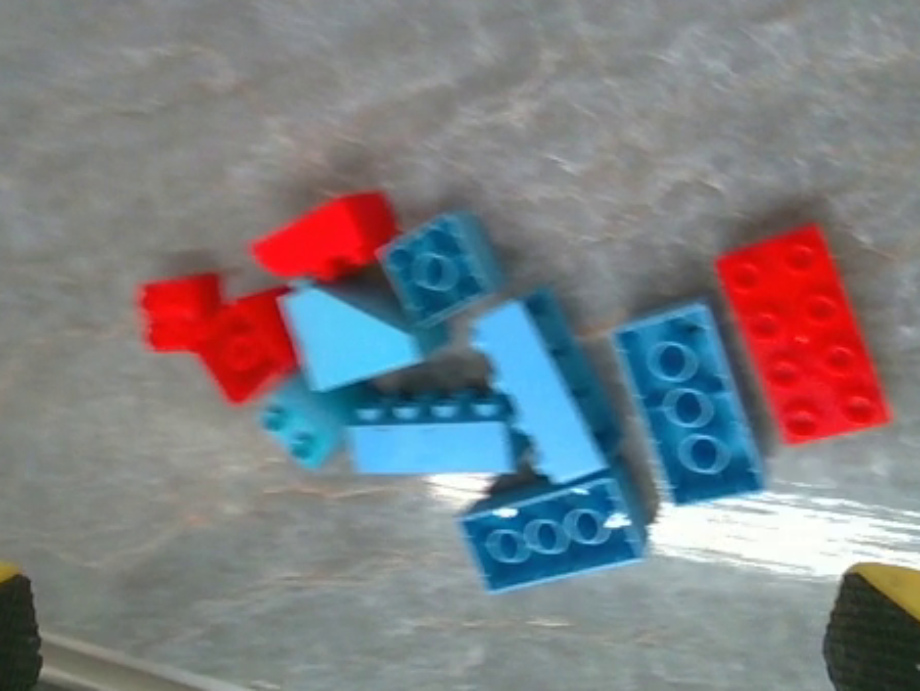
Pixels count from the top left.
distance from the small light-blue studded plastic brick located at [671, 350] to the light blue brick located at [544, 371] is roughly 4 cm
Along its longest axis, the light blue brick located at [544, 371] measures 6 cm.
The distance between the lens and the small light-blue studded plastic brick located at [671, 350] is 26 cm.
